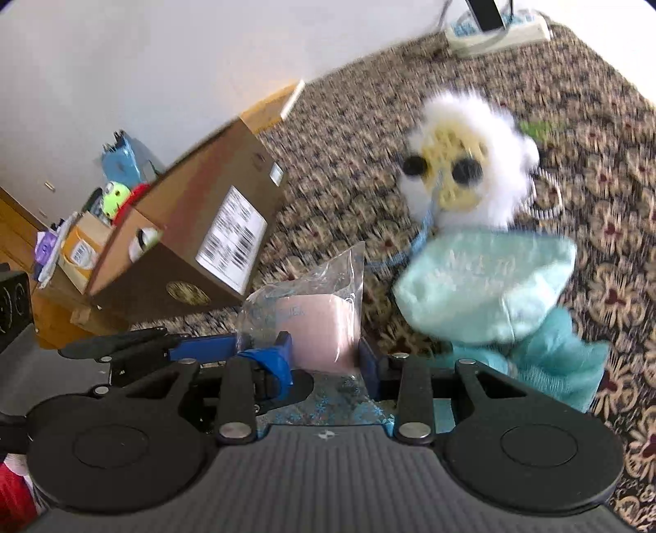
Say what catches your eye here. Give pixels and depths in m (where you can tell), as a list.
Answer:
- patterned carpet (595, 246)
- plush doll (472, 172): 0.157 m
- pink sponge (324, 332): 0.137 m
- clear bag (312, 287)
- cardboard box (197, 246): 0.262 m

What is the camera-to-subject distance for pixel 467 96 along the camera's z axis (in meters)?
0.16

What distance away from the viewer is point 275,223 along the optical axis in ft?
1.18

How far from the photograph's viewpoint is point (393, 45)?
1.726ft

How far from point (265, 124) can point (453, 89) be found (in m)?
0.41

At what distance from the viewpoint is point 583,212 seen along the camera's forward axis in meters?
0.16

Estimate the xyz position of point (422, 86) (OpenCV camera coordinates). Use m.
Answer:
(0.133, -0.252, 0.363)

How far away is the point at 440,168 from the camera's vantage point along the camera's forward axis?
0.19 metres

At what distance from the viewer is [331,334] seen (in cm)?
13.7

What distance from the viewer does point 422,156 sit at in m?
0.20

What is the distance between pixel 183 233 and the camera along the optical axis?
0.823ft

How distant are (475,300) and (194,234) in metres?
0.23

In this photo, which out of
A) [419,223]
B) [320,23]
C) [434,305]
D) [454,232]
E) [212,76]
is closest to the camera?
[434,305]

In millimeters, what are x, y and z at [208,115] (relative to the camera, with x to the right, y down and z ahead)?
(-355, -446, 779)

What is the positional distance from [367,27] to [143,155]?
886mm

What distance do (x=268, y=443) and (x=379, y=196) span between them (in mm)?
261

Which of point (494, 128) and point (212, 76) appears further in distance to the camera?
point (212, 76)

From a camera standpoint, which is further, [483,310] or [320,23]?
[320,23]
